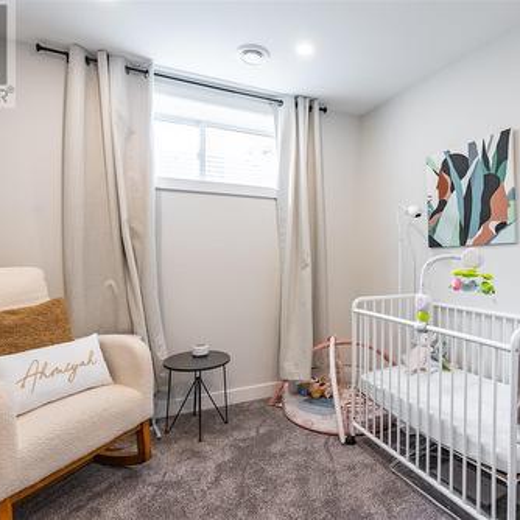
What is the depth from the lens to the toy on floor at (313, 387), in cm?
268.9
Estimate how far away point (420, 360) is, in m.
1.92
